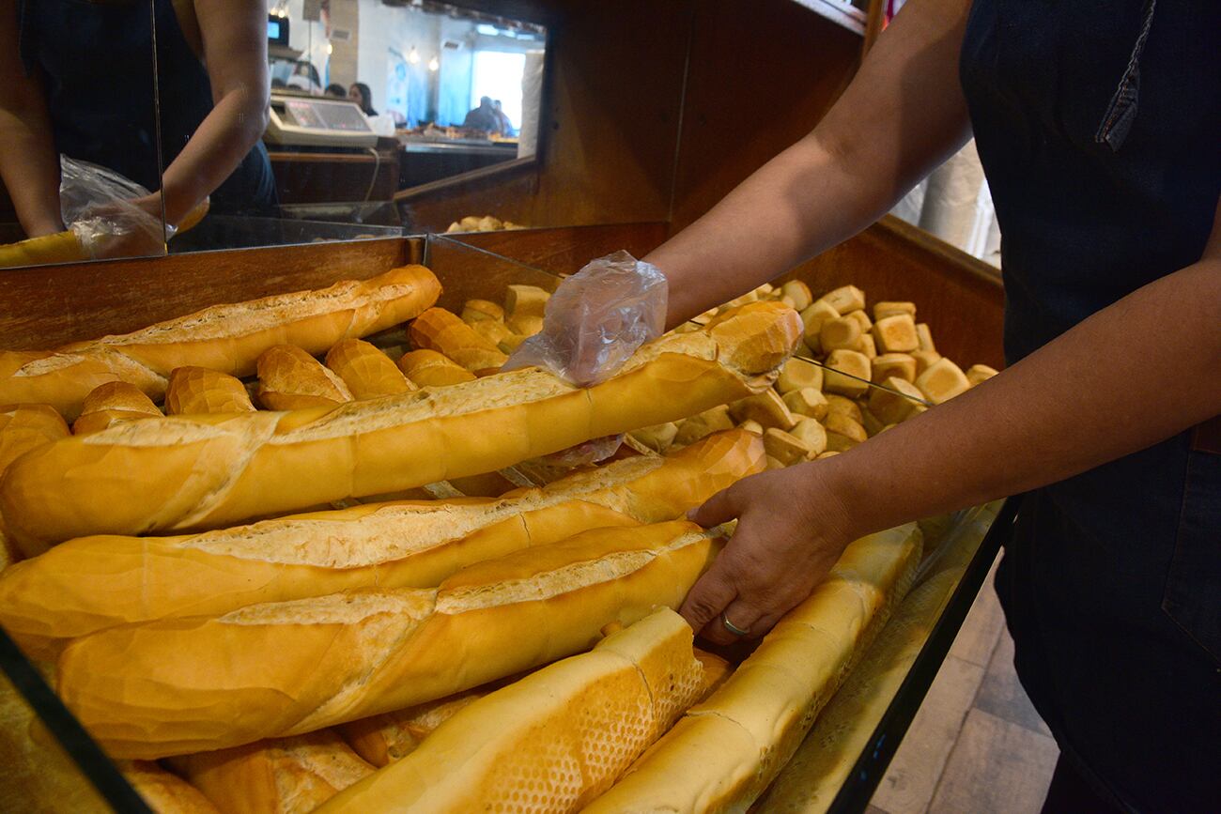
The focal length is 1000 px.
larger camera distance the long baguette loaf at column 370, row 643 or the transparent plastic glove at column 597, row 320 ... the transparent plastic glove
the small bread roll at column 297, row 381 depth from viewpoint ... 35.7 inches
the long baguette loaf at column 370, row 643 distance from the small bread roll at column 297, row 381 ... 15.0 inches
